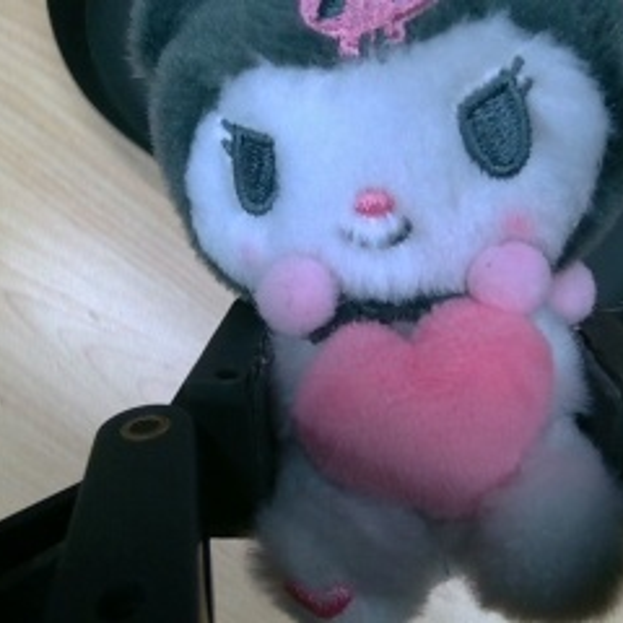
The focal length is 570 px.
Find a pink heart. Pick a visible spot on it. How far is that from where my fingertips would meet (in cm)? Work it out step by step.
Where the fingertips would meet: at (409, 344), depth ≈ 11.2 cm
Pink heart: at (421, 408), depth ≈ 7.2 cm
Ahead = object depth - fingertip depth = 7.2 - 11.2 = -4.0 cm
Right of the fingertips ≈ -0.2 cm
Down from the fingertips ≈ 0.6 cm
Distance = √(ahead² + right² + down²) = √((-4.0)² + (-0.2)² + 0.6²) = 4.0 cm
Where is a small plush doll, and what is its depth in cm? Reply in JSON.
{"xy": [401, 138], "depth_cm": 7.2}
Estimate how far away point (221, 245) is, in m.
0.082
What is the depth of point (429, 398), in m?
0.072
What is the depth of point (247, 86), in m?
0.074
